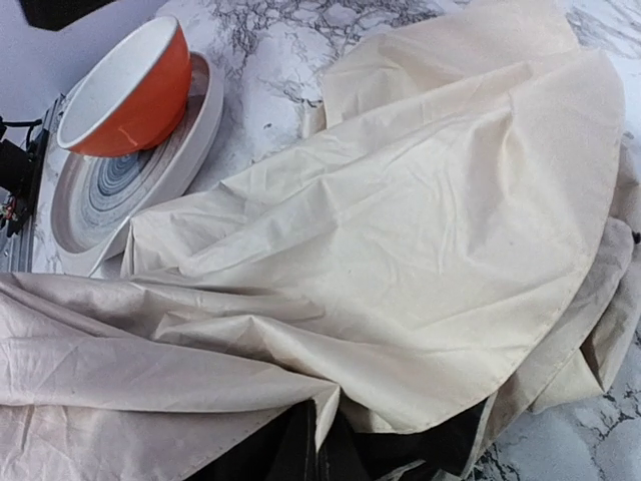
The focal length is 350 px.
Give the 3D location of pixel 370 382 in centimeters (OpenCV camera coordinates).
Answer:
(1.3, 3.3, 7.3)

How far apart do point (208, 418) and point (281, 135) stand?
0.506 feet

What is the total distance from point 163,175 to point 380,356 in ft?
0.511

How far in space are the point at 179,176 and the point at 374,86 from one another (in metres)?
0.118

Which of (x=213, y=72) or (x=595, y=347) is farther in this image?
(x=213, y=72)

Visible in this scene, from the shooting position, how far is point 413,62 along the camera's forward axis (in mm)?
149

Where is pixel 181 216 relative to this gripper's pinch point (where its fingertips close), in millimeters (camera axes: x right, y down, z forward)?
(-60, -62, 55)

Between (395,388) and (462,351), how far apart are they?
1.9 centimetres

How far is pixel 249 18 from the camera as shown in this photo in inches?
10.98

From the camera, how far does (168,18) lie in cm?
19.1

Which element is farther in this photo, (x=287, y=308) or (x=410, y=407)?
(x=287, y=308)

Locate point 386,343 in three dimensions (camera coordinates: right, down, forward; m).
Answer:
(0.020, 0.028, 0.088)

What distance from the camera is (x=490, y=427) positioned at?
0.090 metres

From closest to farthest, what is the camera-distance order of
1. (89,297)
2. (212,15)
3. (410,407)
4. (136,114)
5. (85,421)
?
(410,407), (85,421), (89,297), (136,114), (212,15)

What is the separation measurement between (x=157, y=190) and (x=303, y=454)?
16.2 centimetres

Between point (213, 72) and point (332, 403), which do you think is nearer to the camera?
point (332, 403)

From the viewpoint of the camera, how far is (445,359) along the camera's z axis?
76 mm

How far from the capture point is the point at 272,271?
111mm

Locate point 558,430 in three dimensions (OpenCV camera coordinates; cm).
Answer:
(8.7, 6.8, 8.8)

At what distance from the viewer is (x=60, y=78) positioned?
479 millimetres

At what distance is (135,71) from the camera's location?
0.222m

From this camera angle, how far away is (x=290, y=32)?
0.239 meters

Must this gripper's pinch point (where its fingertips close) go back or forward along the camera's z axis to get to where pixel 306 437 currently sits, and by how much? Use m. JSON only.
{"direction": "back", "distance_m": 0.022}

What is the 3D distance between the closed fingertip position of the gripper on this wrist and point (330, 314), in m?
0.031

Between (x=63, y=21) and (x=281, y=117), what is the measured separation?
0.443 ft

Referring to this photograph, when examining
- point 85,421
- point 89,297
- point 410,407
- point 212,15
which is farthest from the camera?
point 212,15

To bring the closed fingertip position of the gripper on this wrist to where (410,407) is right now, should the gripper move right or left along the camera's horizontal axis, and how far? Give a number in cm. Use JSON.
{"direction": "right", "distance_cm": 2.0}
